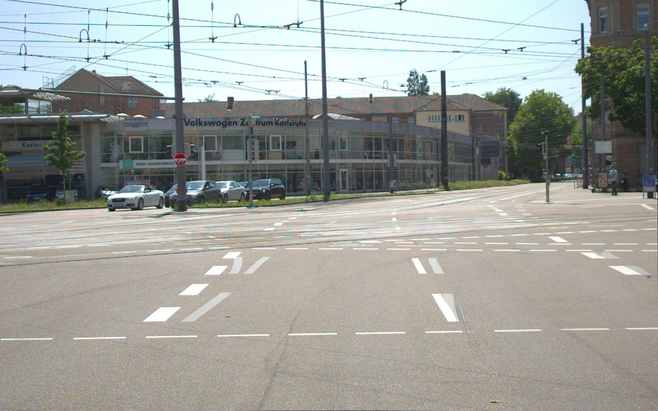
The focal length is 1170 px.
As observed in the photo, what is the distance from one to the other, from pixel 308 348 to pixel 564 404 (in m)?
3.27

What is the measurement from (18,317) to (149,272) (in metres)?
5.62

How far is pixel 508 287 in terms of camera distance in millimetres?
16640

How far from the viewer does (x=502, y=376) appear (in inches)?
362

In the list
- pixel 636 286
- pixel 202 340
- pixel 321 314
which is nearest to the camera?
pixel 202 340

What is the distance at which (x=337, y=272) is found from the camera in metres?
19.0

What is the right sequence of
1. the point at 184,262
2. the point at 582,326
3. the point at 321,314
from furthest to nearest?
the point at 184,262
the point at 321,314
the point at 582,326

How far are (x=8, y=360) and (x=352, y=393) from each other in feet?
10.8

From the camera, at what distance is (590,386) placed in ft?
29.1

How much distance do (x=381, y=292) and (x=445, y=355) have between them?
18.1 ft

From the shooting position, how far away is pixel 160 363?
10.0m

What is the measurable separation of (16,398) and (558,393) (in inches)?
154

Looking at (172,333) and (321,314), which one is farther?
(321,314)

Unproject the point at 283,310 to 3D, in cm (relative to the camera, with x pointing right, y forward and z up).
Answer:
(-52, 1399, -129)

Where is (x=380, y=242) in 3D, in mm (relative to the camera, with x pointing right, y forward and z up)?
(1165, 25634, -892)

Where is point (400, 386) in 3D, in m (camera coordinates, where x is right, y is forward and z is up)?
(0.55, 8.75, -1.37)

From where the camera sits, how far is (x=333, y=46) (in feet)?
253

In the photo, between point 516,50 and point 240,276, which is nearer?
point 240,276

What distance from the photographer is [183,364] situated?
391 inches

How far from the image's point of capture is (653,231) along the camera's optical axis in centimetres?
2904

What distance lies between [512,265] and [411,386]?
1163cm

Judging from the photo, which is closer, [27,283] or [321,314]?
[321,314]

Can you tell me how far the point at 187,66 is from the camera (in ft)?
183
